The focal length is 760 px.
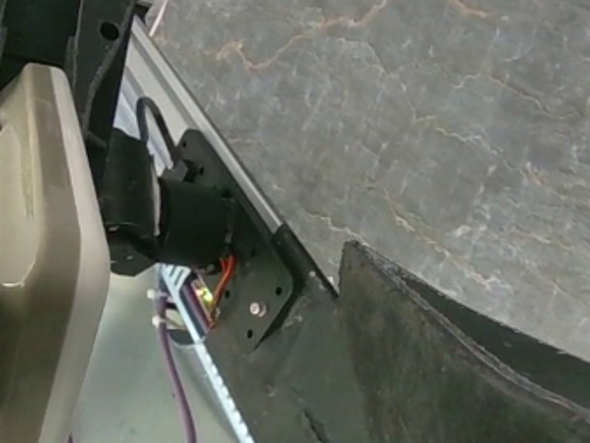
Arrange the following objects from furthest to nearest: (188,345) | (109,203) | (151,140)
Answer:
(151,140)
(188,345)
(109,203)

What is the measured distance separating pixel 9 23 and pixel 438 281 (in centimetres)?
26.6

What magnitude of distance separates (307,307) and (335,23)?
19.3cm

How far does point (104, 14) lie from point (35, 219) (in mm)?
151

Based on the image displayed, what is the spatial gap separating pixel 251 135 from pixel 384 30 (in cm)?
13.8

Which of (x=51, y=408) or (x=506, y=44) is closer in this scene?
(x=51, y=408)

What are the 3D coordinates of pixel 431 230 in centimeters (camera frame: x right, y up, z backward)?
(7.3, -0.4, -43.9)

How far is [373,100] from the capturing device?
48.4 cm

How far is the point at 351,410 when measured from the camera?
0.459m

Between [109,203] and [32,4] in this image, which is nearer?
[32,4]

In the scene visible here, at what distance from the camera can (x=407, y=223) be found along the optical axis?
452 mm

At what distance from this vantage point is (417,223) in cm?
44.7

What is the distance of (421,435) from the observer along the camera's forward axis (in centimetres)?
10.8

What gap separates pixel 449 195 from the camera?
17.04 inches

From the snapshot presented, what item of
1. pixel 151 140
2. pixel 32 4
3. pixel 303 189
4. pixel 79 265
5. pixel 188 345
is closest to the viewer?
pixel 79 265

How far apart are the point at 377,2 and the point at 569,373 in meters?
0.434

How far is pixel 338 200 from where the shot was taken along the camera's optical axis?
49.7 cm

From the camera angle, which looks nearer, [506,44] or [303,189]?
[506,44]

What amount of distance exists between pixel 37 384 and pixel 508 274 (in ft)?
1.012

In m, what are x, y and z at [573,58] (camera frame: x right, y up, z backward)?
(0.132, 0.080, -0.389)

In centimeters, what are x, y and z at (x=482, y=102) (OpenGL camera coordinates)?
(9.8, 6.5, -42.6)

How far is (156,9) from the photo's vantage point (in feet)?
2.421

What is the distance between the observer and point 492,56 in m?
0.425
